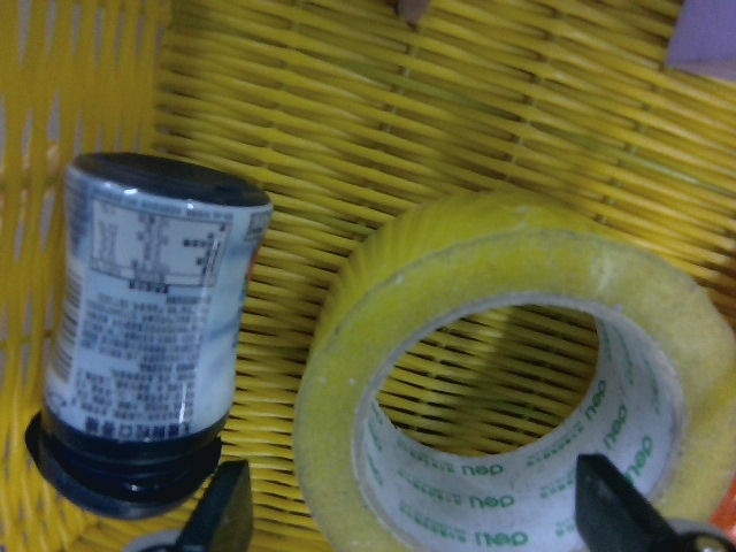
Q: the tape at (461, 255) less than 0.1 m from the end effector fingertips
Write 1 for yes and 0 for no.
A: 1
